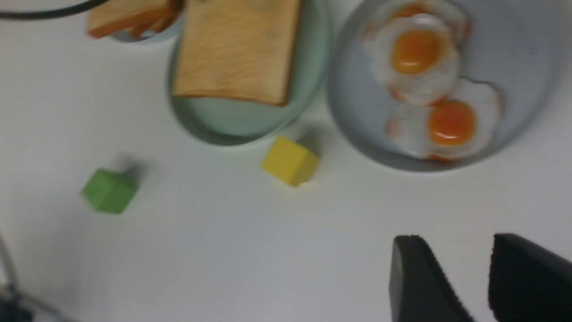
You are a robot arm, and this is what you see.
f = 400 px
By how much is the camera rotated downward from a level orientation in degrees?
63 deg
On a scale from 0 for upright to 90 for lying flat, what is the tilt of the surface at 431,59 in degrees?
75 deg
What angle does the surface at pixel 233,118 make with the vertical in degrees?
89 deg
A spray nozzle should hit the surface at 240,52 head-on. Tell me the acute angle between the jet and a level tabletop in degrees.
68 deg
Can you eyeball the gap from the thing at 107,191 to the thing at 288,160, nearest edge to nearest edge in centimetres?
17.0 centimetres
